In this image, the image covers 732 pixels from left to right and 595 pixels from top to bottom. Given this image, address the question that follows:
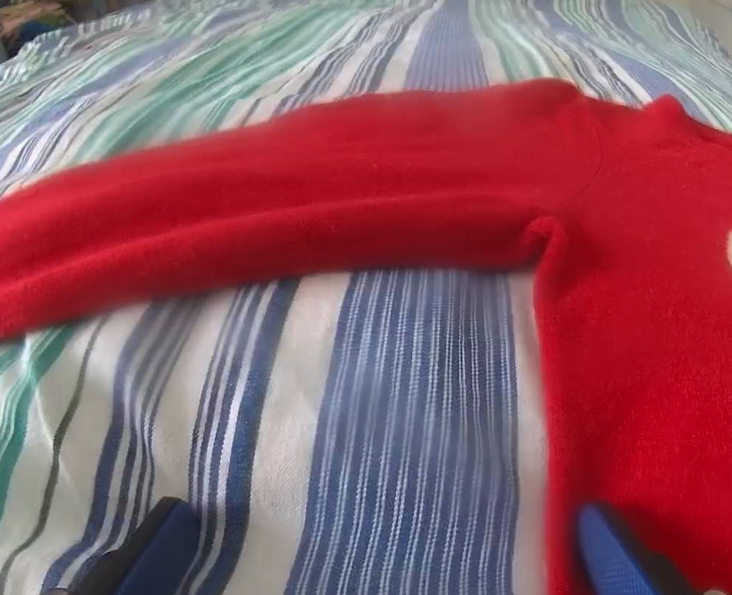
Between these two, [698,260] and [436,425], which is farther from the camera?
[698,260]

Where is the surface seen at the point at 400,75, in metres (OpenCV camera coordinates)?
(0.021, -0.148, 0.273)

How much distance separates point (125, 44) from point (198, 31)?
0.12 metres

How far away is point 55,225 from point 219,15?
1.987ft

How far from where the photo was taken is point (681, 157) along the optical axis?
0.22m

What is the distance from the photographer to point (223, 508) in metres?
0.08

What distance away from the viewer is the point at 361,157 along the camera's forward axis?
0.570 ft

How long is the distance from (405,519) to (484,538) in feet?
0.06

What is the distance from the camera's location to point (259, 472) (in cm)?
9.0

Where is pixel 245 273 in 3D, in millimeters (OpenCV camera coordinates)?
(-36, -8, 133)

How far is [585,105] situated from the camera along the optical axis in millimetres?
240

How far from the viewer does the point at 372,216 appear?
0.14 meters

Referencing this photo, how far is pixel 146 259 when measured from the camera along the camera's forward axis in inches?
5.20

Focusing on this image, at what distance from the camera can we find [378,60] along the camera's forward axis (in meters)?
0.30

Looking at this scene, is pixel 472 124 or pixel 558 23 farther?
pixel 558 23

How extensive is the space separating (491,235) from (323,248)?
0.06 metres

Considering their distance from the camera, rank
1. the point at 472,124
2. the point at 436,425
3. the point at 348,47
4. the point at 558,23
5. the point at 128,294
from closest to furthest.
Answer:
1. the point at 436,425
2. the point at 128,294
3. the point at 472,124
4. the point at 348,47
5. the point at 558,23

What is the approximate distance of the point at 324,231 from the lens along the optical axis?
0.14 metres

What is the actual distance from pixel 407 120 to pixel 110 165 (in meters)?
0.14

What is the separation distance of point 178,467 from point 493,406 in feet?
0.25

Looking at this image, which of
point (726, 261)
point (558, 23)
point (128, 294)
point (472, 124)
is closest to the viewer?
point (128, 294)

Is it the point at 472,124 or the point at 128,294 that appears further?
the point at 472,124

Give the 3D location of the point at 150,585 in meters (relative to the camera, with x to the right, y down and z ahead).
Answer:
(-0.042, 0.052, 0.065)
